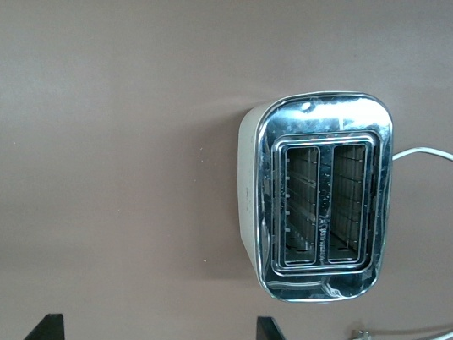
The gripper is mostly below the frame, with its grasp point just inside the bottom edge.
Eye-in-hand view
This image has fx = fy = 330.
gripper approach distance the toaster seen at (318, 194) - 22 cm.
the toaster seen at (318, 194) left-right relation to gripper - Right.
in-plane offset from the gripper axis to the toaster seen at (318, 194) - 17 cm to the right, 5 cm up.
